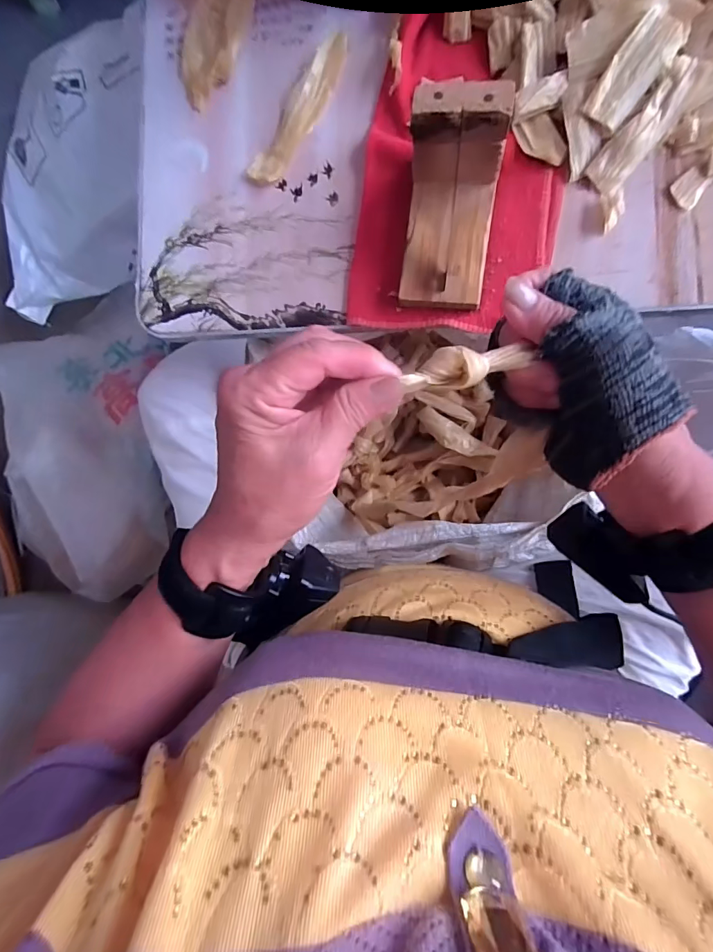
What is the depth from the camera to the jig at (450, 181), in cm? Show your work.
Edges: (465, 80), (448, 308)
Physical span parallel to the image plane ~ 15.5 cm
Apparent span = sqrt((465 - 448)**2 + (308 - 80)**2) = 229 px
Focal length ~ 430 px
Distance from the camera = focal length * physical span / apparent span = 430 * 15.5 / 229 = 29.1 cm
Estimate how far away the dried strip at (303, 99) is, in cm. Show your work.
Edges: (343, 32), (260, 186)
Physical span parallel to the image plane ~ 14.3 cm
Apparent span = sqrt((343 - 260)**2 + (186 - 32)**2) = 175 px
Distance from the camera = focal length * physical span / apparent span = 430 * 14.3 / 175 = 35.1 cm
